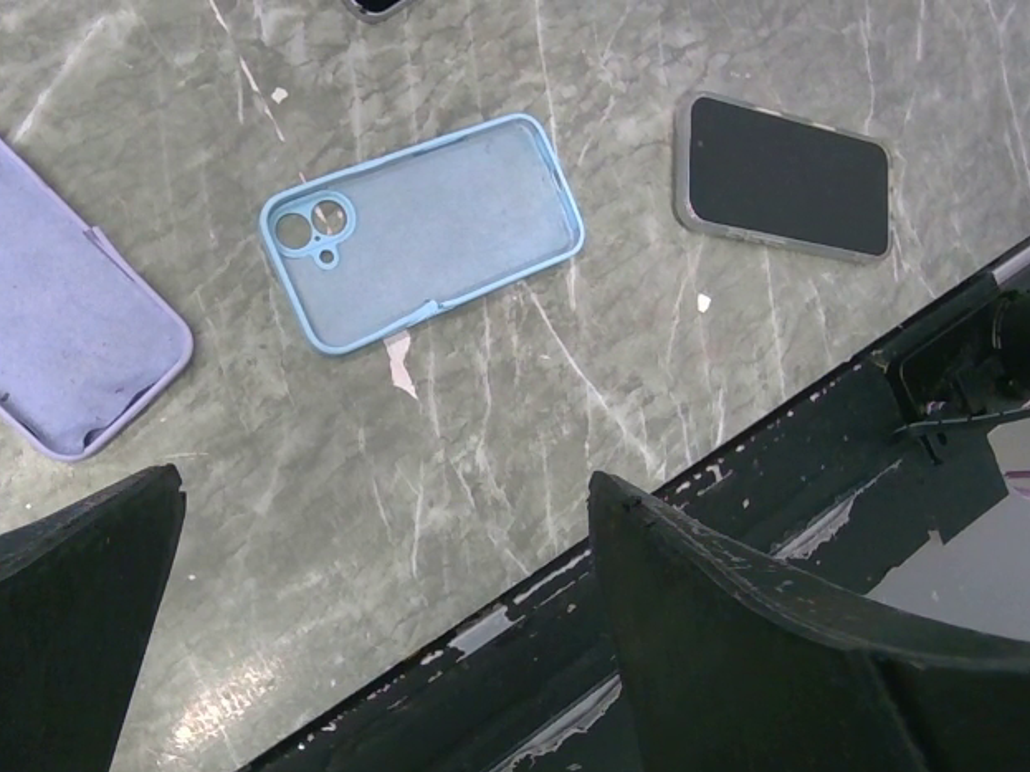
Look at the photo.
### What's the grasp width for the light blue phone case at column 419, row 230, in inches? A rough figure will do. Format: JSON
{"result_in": 3}

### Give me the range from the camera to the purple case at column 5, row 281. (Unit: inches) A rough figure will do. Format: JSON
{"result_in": 11}

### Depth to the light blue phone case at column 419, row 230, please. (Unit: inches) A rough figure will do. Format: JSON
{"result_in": 13}

